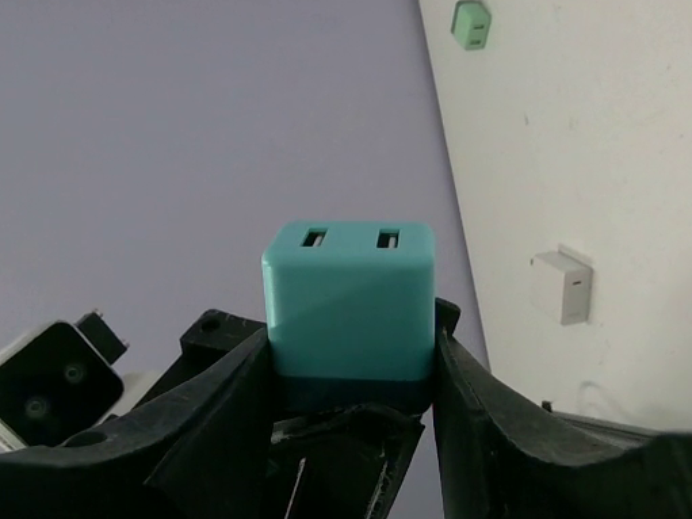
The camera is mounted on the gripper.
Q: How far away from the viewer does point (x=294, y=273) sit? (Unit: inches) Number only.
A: 4.8
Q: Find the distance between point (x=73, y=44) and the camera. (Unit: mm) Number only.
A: 739
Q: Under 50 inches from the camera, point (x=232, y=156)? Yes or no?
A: Yes.
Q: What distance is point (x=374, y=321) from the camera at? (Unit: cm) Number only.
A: 12.4
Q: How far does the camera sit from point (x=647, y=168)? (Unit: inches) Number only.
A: 15.4
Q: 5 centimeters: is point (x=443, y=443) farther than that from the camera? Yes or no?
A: Yes.
